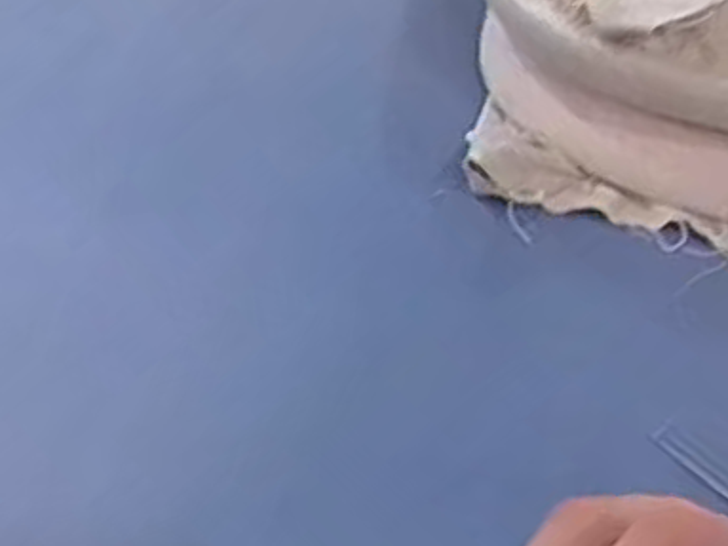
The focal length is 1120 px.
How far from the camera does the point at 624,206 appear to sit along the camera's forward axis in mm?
972

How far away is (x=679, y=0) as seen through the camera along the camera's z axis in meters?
0.823

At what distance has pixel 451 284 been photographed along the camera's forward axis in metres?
0.946

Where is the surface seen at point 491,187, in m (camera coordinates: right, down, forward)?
(0.101, -0.071, 0.961)

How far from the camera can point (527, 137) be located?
3.337ft

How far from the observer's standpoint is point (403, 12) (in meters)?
1.133

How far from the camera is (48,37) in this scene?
1.071 metres

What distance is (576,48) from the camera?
931 mm

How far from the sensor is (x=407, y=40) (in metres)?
1.109

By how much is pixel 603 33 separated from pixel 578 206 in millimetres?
143

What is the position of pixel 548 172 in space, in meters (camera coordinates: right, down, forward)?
(0.154, -0.087, 1.004)

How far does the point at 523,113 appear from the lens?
3.359ft

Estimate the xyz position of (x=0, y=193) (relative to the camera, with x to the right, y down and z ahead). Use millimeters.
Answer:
(-300, -66, 894)
